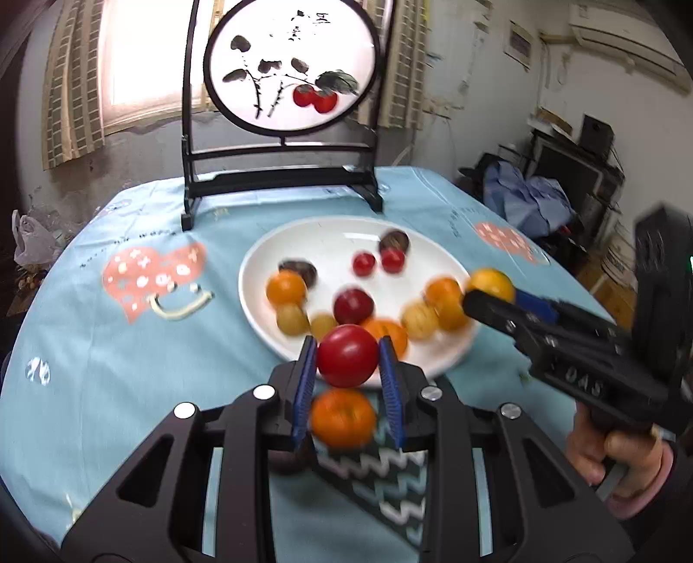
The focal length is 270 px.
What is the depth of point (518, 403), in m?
0.196
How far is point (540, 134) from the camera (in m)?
1.080
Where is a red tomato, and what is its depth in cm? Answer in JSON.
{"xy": [347, 352], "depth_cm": 11.0}
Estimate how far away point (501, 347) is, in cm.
25.2
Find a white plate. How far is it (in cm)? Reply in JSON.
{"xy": [323, 241], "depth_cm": 35.4}
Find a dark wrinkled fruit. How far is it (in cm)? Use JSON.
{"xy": [304, 268], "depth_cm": 27.9}
